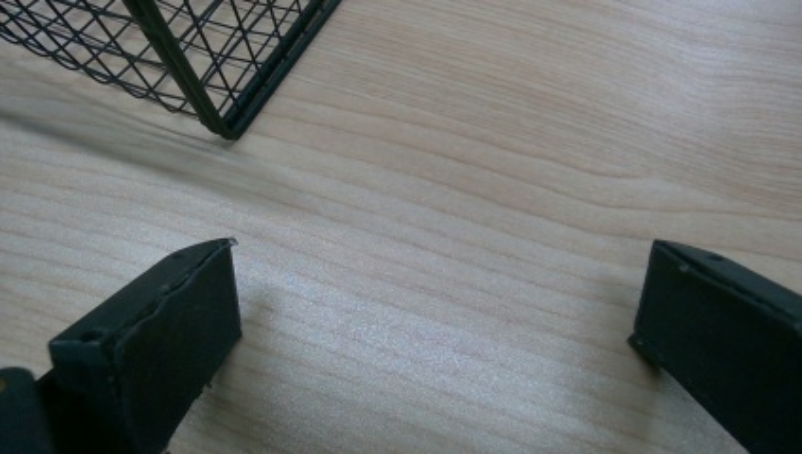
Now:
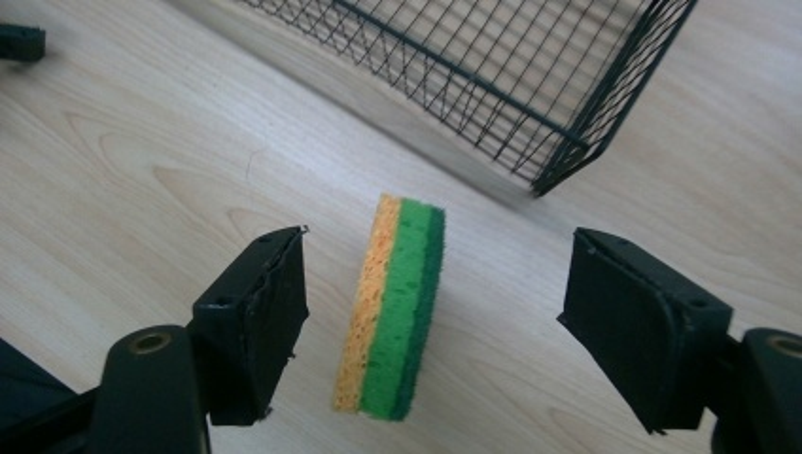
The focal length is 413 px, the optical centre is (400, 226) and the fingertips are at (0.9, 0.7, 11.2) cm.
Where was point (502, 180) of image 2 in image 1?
[160, 130]
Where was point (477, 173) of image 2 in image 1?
[114, 127]
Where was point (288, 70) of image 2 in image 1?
out of view
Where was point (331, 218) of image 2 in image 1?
out of view
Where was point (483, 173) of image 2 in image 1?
[123, 124]
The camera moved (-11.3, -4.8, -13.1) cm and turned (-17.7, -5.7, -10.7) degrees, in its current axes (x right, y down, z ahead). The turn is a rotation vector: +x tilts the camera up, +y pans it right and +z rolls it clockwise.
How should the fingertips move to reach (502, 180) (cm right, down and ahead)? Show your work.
In image 1: (160, 130)
Lens distortion: small
Without the rotation = (160, 130) rotated by (17.7, 5.7, 10.7) degrees = (218, -56)
Shift in x = 218 - 502 = -284 px
Pixels from centre = 218 - 400 = -182 px
Depth = (focal length * move right - pixels from centre * move ahead) / shift = (413 * (-11.3) - (-182) * (-13.1)) / (-284) = (-4666.9 - 2384.2) / (-284) = -7051.1 / (-284) = 24.8 cm
Right of the camera = (x - centre x) * depth / focal length = (502 - 400) * 24.8 / 413 = 6.1 cm
Down from the camera = (y - centre y) * depth / focal length = (180 - 226) * 24.8 / 413 = -2.8 cm
Offset = (right, down, depth) - fingertips = (6.1, -2.8, 24.8) - (0.9, 0.7, 11.2) = (5.2, -3.5, 13.6) cm
Would closing now pinch that exact spot? no
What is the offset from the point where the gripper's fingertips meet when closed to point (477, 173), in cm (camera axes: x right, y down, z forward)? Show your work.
In image 1: (114, 127)
Lens distortion: small
Without the rotation = (114, 127) rotated by (17.7, 5.7, 10.7) degrees = (171, -67)
Shift in x = 171 - 477 = -306 px
Pixels from centre = 171 - 400 = -229 px
Depth = (focal length * move right - pixels from centre * move ahead) / shift = (413 * (-11.3) - (-229) * (-13.1)) / (-306) = (-4666.9 - 2999.9) / (-306) = -7666.8 / (-306) = 25.1 cm
Right of the camera = (x - centre x) * depth / focal length = (477 - 400) * 25.1 / 413 = 4.7 cm
Down from the camera = (y - centre y) * depth / focal length = (173 - 226) * 25.1 / 413 = -3.2 cm
Offset = (right, down, depth) - fingertips = (4.7, -3.2, 25.1) - (0.9, 0.7, 11.2) = (3.8, -3.9, 13.9) cm
Would closing now pinch that exact spot? no
